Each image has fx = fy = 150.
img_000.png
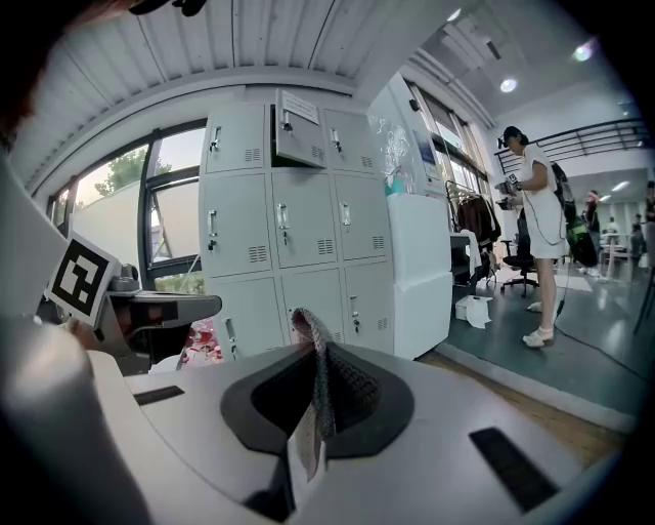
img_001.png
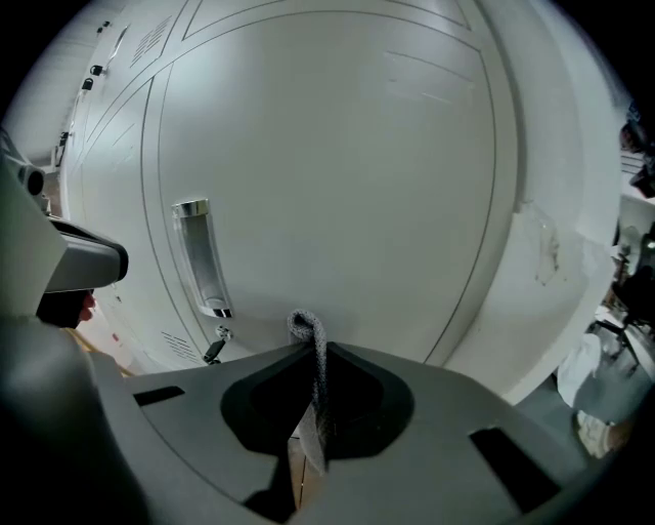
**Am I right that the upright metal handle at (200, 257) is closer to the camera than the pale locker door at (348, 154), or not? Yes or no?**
No.

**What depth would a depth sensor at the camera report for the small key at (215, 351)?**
0.127 m.

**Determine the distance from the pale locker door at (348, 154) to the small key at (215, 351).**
0.204 m.

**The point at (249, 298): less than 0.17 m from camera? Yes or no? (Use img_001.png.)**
Yes.

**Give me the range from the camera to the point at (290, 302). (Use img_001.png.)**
0.115 m.

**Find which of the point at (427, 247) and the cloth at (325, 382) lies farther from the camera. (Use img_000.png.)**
The point at (427, 247).

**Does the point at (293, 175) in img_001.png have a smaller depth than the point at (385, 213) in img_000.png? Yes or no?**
Yes.

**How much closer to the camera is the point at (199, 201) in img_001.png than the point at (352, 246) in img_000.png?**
0.634 m.

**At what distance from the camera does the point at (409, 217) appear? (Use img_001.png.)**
0.086 m.

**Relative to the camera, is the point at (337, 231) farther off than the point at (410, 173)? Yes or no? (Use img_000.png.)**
No.

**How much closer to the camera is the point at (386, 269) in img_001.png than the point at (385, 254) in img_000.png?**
0.686 m.

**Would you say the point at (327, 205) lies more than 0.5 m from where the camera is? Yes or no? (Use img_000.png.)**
Yes.

